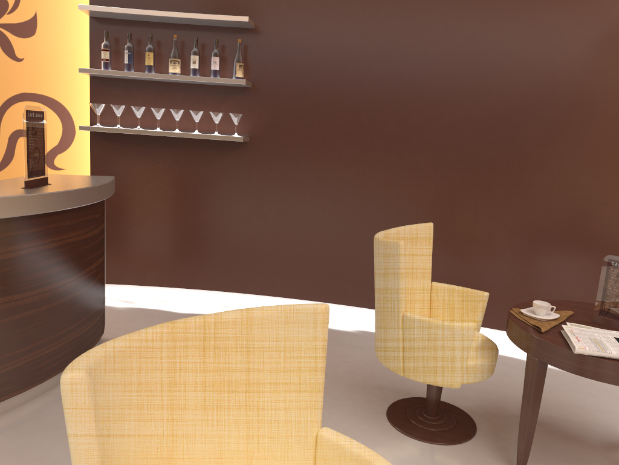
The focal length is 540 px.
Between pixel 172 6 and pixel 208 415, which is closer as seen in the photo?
pixel 208 415

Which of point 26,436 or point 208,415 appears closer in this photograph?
point 208,415

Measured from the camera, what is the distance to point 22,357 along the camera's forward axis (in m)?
2.68

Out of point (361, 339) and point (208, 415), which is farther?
point (361, 339)

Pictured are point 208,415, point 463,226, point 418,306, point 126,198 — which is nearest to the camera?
point 208,415

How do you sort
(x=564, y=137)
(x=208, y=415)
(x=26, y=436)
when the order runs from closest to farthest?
(x=208, y=415) < (x=26, y=436) < (x=564, y=137)

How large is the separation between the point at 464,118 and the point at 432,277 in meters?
1.23

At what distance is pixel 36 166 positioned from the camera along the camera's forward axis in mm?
2814

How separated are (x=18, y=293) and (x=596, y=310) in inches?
110

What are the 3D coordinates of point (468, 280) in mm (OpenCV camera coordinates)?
(1219, 369, 4117)

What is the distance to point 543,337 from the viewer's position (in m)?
2.32

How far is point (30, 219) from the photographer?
2619 millimetres

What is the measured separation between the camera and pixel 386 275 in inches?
101

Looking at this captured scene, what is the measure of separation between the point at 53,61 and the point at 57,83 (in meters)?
0.19

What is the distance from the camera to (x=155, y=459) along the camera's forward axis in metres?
1.30

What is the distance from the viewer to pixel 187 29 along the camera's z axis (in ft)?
13.8

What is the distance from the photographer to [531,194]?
3872mm

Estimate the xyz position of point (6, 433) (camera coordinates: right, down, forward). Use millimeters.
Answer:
(-1414, 940, 2506)

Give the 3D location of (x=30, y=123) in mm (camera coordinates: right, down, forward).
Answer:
(-1414, -550, 2718)

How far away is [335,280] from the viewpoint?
441 cm

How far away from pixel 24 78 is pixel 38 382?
317 cm

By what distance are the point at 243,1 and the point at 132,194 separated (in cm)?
177

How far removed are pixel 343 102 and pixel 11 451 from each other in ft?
10.2
